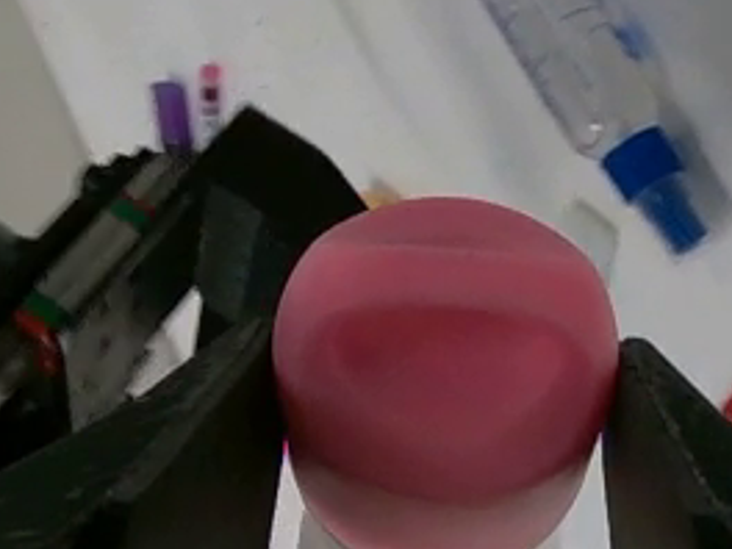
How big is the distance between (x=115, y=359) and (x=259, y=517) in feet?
0.295

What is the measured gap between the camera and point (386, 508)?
134 millimetres

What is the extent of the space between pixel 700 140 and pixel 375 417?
232 mm

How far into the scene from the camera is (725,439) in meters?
0.100

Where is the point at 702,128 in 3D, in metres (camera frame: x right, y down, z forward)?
(0.104, -0.045, 0.327)

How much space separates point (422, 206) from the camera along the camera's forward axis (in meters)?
0.141

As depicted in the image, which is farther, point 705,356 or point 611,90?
point 705,356

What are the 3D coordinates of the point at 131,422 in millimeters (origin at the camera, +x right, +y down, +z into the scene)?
(-22, 14, 110)

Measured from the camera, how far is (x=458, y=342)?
0.129 metres

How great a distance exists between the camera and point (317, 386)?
13.2 centimetres

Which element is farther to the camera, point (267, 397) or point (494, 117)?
point (494, 117)

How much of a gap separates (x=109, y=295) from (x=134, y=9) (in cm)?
52.2

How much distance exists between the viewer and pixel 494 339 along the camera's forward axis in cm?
12.9

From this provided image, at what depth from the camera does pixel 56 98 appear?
86.4 cm

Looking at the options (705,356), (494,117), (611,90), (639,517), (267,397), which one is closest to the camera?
(639,517)

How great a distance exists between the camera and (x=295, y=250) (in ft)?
0.673

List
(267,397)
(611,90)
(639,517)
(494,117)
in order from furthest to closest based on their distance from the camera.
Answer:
(494,117) > (611,90) > (267,397) > (639,517)

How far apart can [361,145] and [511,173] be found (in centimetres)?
10.8

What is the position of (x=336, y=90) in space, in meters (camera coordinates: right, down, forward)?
(-0.013, -0.086, 0.509)

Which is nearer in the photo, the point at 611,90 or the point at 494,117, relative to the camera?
the point at 611,90

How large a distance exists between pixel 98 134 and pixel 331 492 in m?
0.713

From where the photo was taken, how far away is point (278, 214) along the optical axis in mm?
205

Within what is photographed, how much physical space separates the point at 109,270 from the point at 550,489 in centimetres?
9.8
